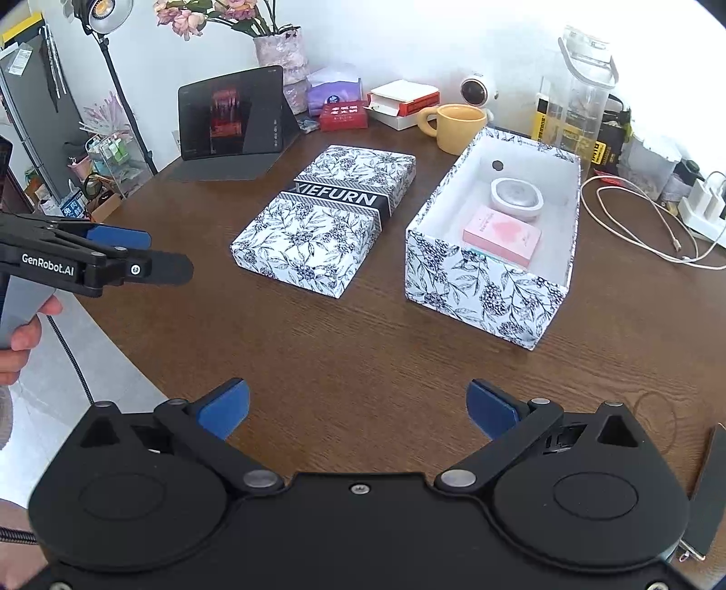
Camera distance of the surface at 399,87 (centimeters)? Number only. 63.9
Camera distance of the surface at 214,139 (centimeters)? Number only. 64.2
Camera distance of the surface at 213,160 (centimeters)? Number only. 65.4
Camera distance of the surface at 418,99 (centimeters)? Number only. 60.4
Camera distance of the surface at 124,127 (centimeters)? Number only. 140.5
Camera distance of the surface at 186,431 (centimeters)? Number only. 6.7
